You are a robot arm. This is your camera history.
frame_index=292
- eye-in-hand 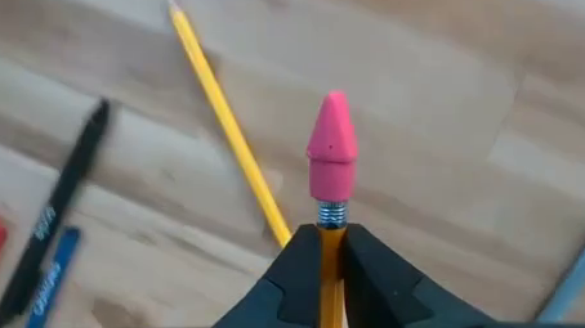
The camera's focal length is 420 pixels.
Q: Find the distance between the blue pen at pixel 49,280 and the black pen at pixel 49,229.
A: They're about 2.9 cm apart.
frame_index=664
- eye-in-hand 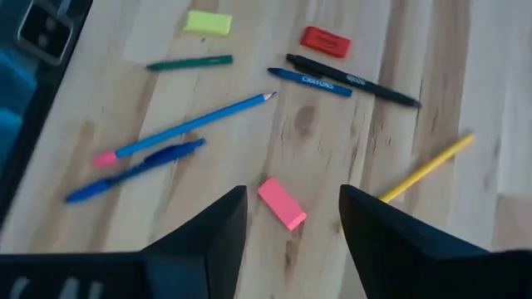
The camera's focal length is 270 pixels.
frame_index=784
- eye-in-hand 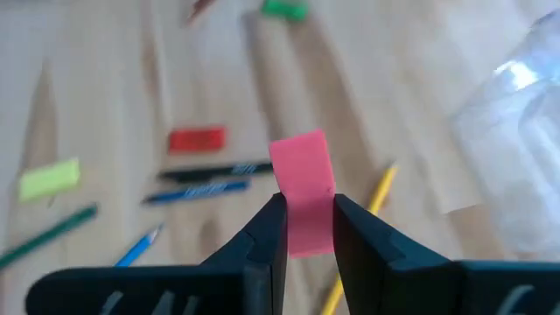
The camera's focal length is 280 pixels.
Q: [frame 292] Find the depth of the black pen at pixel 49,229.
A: Estimated at 22.5 cm.
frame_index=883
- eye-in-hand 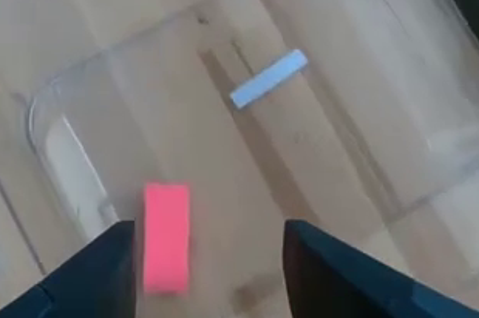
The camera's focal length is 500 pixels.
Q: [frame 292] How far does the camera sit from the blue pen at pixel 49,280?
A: The camera is 22.9 cm from the blue pen at pixel 49,280.
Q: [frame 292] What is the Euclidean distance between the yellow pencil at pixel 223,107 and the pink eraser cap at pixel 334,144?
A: About 12.5 cm, straight-line.
